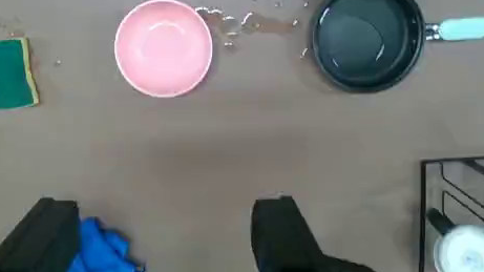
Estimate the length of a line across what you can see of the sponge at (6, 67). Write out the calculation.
Actual size ≈ 10.0 cm
Opposite edges: (1, 41), (14, 107)
Size in pixels = √((14 - 1)² + (107 - 41)²) = 67 px
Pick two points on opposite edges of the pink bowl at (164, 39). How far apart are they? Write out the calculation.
Actual size ≈ 13.4 cm
Opposite edges: (114, 48), (211, 48)
Size in pixels = 211 - 114 = 97 px
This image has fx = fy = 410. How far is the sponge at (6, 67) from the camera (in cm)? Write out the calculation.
Depth = focal length · actual size / size in pixels = 410 · 10.0 / 67 = 61.2 cm
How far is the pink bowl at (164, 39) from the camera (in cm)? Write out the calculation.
Depth = focal length · actual size / size in pixels = 410 · 13.4 / 97 = 56.6 cm
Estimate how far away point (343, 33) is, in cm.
60.0
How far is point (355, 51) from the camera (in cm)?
60.4
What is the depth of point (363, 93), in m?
0.617
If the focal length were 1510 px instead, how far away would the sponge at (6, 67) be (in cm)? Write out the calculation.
Depth = focal length · actual size / size in pixels = 1510 · 10.0 / 67 = 225.4 cm
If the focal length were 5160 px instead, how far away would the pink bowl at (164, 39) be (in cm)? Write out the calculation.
Depth = focal length · actual size / size in pixels = 5160 · 13.4 / 97 = 712.8 cm
